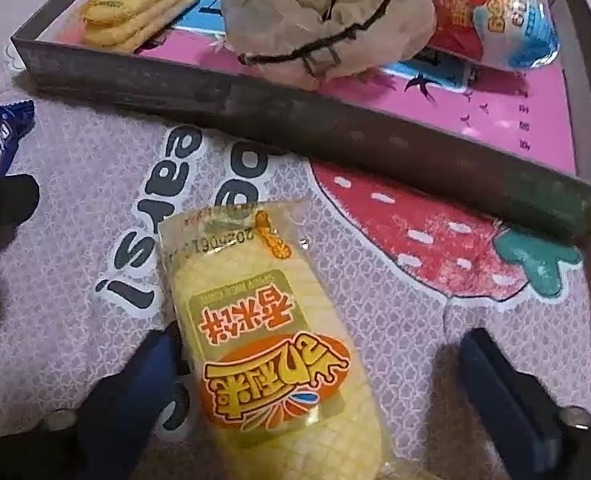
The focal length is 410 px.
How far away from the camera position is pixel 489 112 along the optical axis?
17.2 centimetres

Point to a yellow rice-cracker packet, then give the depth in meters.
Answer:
[277,371], 0.092 meters

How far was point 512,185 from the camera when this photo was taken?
13.6cm

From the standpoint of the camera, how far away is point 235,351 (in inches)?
3.76

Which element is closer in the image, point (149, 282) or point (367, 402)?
point (367, 402)

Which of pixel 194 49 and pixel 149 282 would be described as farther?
pixel 194 49

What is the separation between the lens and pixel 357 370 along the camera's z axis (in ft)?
0.306

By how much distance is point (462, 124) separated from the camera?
0.168m

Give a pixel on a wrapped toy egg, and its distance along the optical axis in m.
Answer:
(491,17), 0.149 m

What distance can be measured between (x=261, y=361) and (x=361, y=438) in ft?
0.097

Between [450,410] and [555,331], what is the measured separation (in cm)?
5.3

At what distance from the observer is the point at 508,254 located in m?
0.143

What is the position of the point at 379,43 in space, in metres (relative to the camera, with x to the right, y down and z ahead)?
(0.028, -0.067, 0.127)

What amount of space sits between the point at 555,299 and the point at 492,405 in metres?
0.070

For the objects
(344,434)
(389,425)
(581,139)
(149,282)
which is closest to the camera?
(344,434)

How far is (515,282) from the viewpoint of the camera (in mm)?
136

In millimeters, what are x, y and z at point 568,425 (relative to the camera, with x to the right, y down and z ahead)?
(54, 38, 63)

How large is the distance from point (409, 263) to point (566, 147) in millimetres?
107

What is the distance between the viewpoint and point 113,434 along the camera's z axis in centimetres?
7.3

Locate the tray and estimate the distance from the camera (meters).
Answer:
(324, 130), 0.149 meters
